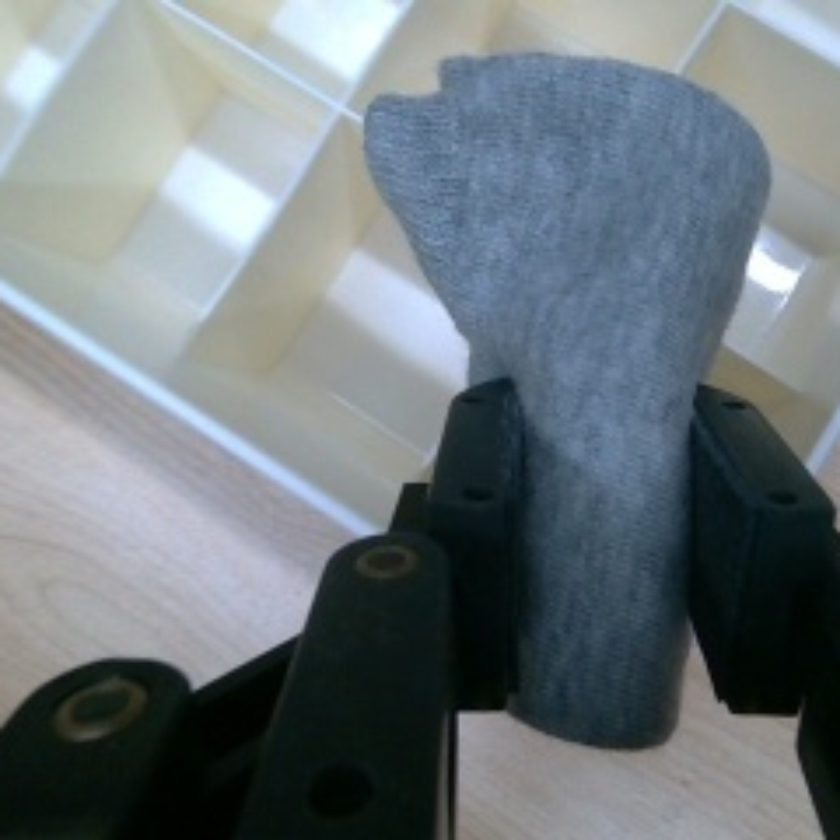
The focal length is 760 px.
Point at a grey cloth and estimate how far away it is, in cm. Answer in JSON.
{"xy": [568, 173], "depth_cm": 9.2}
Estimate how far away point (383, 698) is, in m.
0.05
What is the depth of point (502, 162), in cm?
9.4
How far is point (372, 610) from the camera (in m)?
0.06
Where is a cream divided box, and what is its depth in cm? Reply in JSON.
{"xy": [99, 148], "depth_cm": 18.7}
